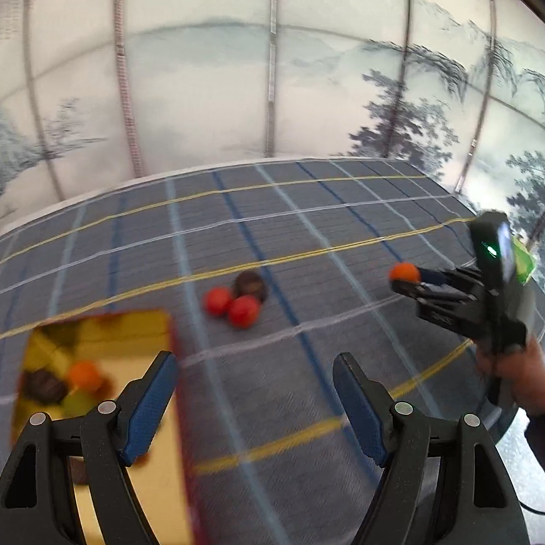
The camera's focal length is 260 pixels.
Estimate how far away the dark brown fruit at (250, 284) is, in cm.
29.8
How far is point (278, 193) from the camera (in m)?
0.48
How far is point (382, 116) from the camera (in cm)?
75.9
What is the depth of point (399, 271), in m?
0.27
